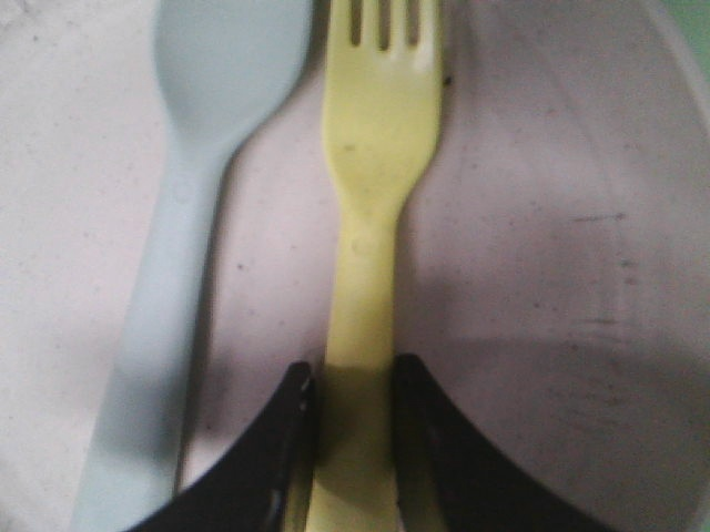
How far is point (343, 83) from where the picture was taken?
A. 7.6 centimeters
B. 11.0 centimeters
B.

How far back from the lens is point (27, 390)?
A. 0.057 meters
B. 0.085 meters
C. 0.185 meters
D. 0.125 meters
D.

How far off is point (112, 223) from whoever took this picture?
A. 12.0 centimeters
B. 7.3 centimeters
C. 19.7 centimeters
A.

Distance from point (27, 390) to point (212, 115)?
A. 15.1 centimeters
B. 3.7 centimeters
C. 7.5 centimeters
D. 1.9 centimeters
C.

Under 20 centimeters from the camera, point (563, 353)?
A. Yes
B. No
A.

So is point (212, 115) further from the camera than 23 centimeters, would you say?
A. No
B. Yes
A.

